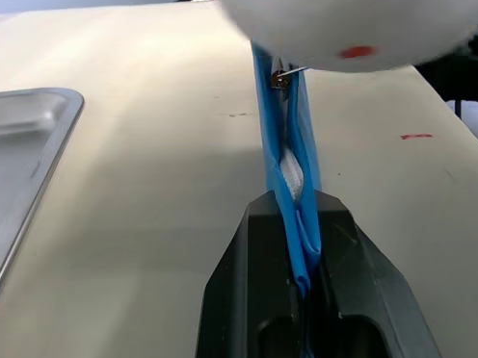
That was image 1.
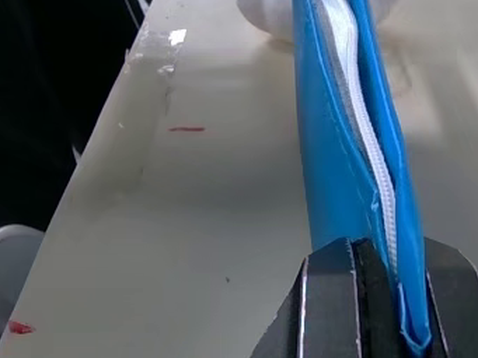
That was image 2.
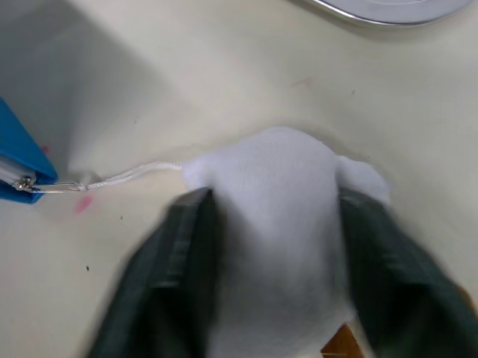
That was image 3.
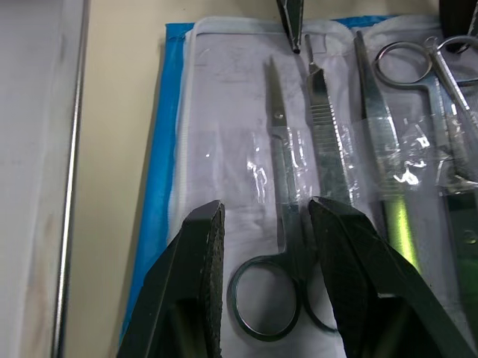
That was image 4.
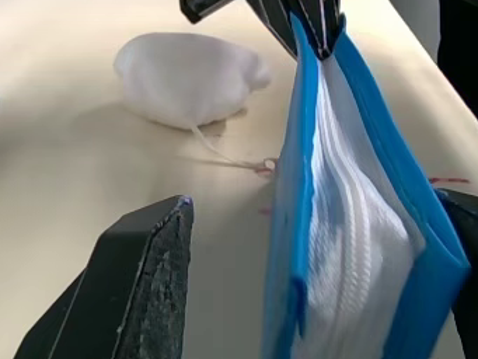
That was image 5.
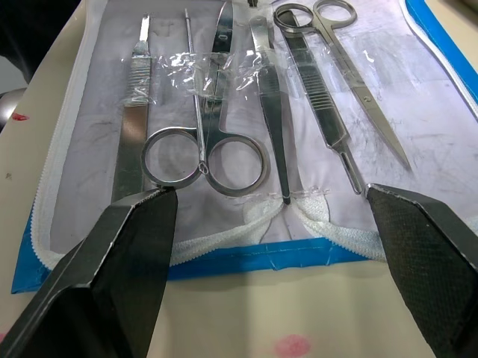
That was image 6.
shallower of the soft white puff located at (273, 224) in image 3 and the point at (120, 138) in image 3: The soft white puff located at (273, 224) in image 3
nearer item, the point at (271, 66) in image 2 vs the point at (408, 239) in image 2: The point at (408, 239) in image 2
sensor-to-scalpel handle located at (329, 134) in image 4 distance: 11.9 cm
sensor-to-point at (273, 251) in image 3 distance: 7.9 cm
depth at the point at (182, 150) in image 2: 24.0 cm
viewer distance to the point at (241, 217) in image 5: 24.0 cm
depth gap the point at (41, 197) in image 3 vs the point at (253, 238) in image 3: 4.7 cm
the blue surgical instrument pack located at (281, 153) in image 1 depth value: 8.7 cm
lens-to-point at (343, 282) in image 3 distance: 7.8 cm
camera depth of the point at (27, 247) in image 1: 19.5 cm
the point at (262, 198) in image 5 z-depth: 25.4 cm
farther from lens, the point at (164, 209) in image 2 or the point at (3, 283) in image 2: The point at (3, 283) in image 2
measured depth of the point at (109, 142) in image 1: 27.5 cm
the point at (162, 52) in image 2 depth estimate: 31.3 cm
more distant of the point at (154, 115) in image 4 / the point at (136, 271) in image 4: The point at (154, 115) in image 4
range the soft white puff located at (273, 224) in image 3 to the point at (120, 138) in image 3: 8.8 cm
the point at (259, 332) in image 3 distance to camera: 7.5 cm
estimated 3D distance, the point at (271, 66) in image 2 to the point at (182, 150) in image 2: 7.6 cm
